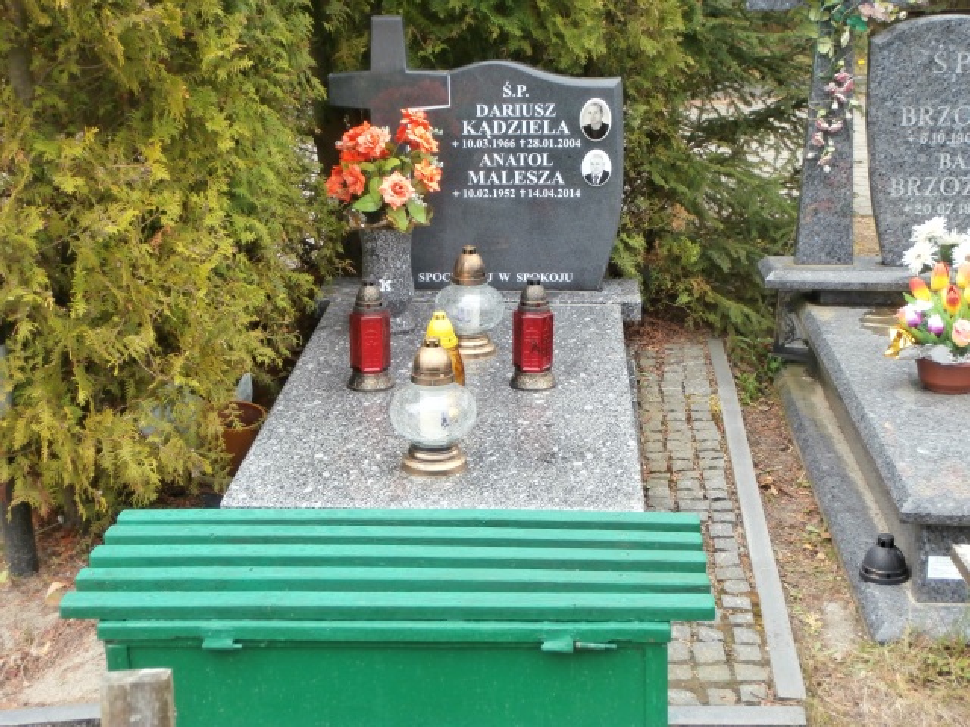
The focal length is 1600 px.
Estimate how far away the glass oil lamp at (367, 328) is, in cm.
394.4
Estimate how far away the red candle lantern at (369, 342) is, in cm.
394.4
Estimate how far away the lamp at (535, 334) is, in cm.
394.4
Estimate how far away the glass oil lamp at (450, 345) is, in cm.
386.6
